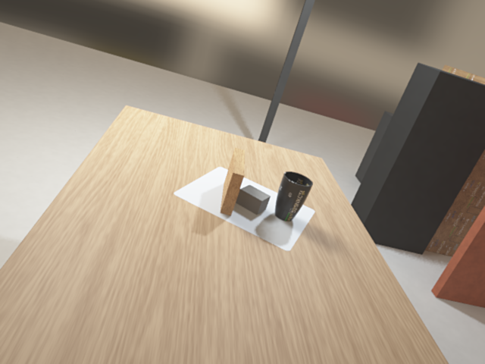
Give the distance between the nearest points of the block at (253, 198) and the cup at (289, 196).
0.7 inches.
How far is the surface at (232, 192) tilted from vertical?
0°.
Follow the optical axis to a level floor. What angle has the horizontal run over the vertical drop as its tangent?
66°.
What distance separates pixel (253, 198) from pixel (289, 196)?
4.0 inches.
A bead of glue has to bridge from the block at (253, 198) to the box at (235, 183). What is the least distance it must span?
0.4 inches.
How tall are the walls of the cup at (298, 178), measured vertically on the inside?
4.8 inches.
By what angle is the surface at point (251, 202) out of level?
90°.
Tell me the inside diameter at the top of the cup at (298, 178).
3.2 inches.
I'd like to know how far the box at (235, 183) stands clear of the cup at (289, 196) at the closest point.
4.6 inches.
